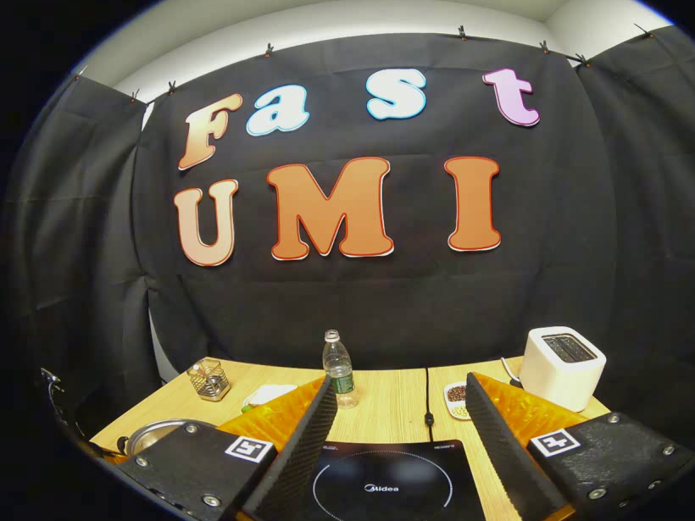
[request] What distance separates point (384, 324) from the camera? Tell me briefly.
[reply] Maybe 0.75 meters.
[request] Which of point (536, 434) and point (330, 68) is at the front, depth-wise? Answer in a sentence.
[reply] That would be point (536, 434).
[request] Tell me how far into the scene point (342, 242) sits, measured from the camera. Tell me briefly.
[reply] Roughly 0.75 meters.
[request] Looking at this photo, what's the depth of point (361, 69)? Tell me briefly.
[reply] Maybe 0.69 meters.
